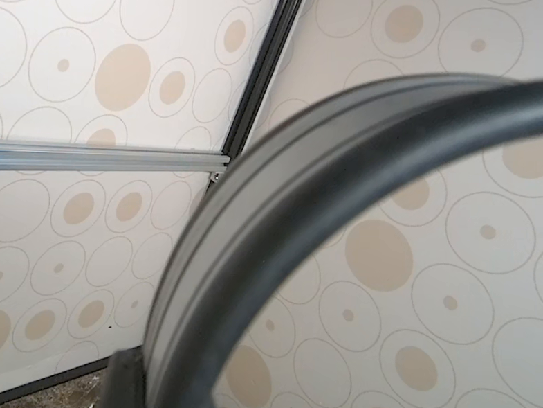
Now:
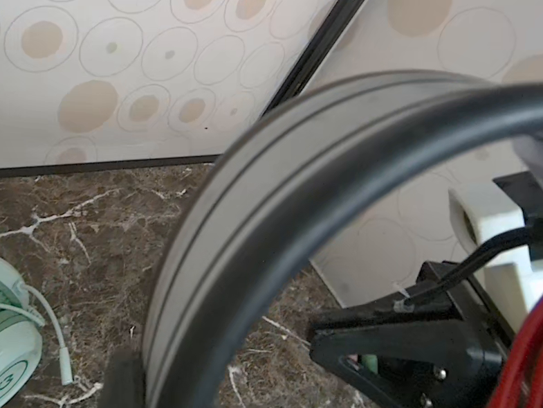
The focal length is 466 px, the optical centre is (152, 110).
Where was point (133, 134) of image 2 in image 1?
[33, 353]
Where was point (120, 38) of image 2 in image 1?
[5, 266]
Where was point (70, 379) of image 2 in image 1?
out of view
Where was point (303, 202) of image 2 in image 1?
on the gripper
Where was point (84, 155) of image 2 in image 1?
out of view
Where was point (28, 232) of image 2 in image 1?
out of view
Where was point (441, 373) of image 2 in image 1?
out of view
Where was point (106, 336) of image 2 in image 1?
out of view
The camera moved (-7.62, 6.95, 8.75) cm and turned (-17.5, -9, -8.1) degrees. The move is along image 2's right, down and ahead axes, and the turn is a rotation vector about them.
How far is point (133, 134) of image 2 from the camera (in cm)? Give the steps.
Same point in image 1: (33, 353)
Lens distortion: small, but non-square pixels can throw off triangulation
Estimated depth ≈ 85.9 cm
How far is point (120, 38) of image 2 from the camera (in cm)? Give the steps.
Same point in image 1: (5, 266)
Lens distortion: small, but non-square pixels can throw off triangulation
Estimated depth ≈ 69.8 cm
